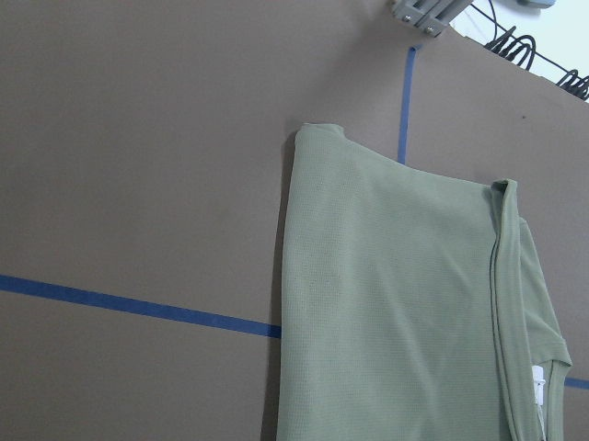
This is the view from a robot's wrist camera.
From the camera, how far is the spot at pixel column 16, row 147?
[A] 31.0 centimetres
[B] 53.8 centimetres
A
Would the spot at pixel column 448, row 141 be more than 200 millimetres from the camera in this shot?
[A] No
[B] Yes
B
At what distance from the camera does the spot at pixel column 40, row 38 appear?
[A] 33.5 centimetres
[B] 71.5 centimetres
A
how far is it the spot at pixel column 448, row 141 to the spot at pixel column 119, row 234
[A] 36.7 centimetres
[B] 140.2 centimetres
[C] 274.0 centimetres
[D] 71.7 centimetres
A
